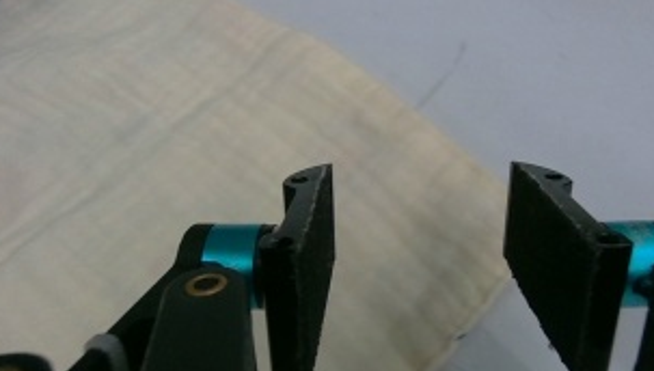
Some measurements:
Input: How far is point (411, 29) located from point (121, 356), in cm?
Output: roughly 15.9 cm
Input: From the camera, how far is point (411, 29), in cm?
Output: roughly 18.5 cm
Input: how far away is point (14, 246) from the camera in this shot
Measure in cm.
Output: roughly 18.3 cm
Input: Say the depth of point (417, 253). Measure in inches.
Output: roughly 5.6 in
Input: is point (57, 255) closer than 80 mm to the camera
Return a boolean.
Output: false
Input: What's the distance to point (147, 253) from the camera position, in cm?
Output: roughly 16.8 cm
